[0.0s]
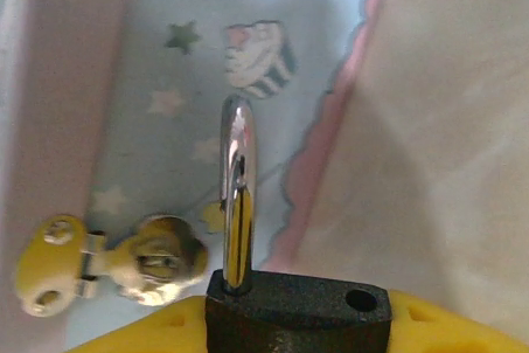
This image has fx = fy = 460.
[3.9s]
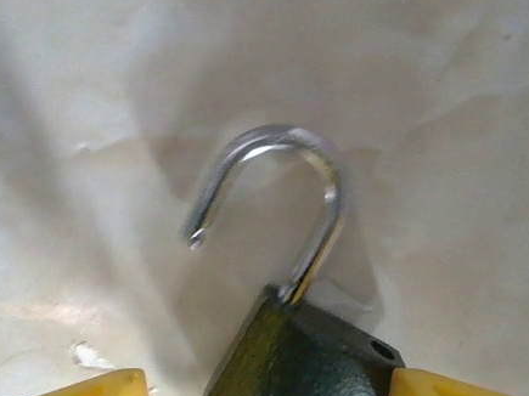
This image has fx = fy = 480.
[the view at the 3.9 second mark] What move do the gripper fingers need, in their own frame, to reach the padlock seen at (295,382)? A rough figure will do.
That's 5 mm right, 5 mm up and 2 mm back.

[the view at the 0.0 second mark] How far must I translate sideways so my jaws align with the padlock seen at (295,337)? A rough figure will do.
For the padlock seen at (295,337): 2 mm right.

